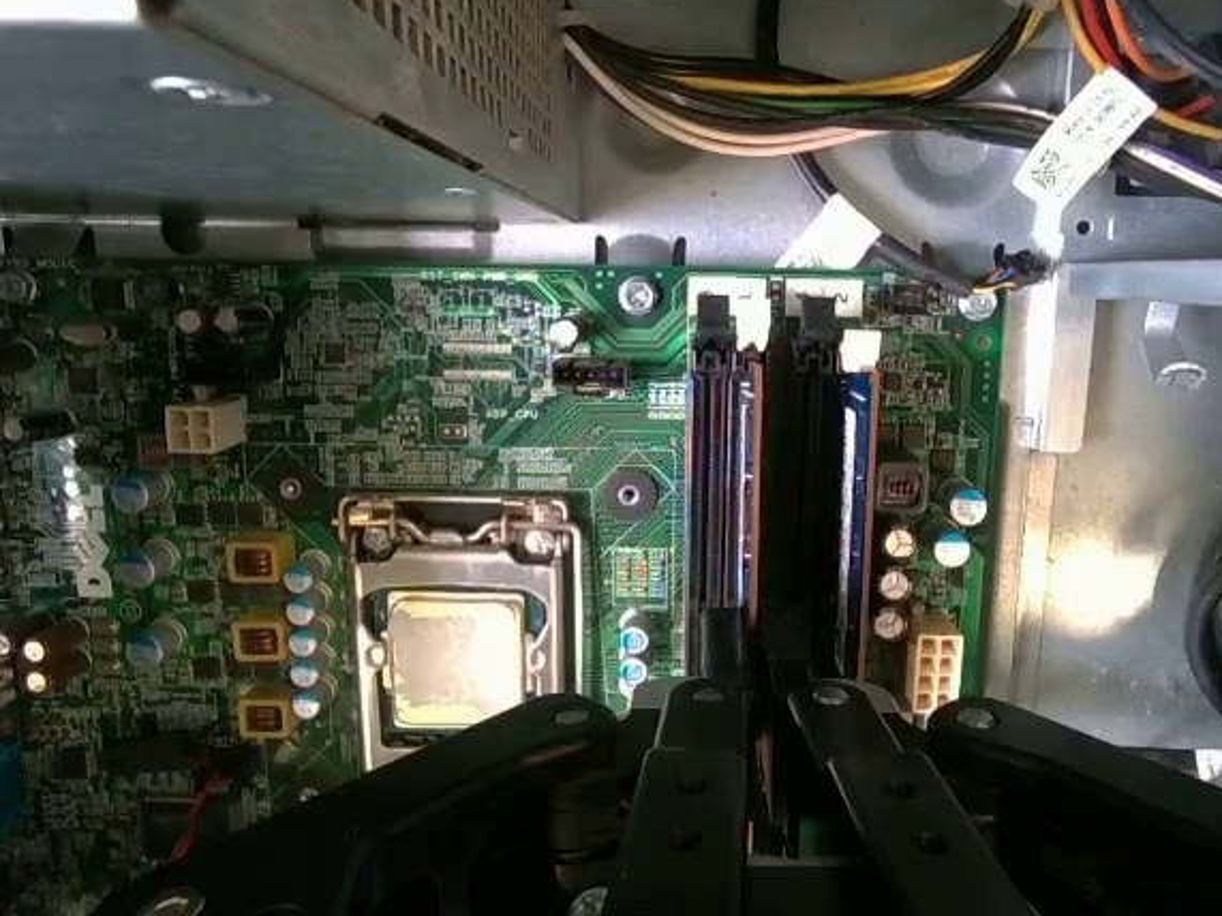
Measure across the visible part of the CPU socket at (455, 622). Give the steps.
Actual size ≈ 5.0 cm
Edge pixels: (357, 633), (580, 609)
Size in the image = √((580 − 357)² + (633 − 609)²) = 224 px
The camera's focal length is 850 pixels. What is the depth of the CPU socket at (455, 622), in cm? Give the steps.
Depth = focal length × actual size ÷ size in the image = 850 × 5.0 ÷ 224 = 19.0 cm
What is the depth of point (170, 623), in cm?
19.1
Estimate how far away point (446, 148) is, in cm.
8.4
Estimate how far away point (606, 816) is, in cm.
10.5
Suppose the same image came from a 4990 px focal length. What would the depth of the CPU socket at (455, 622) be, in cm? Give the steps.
Depth = focal length × actual size ÷ size in the image = 4990 × 5.0 ÷ 224 = 111.4 cm
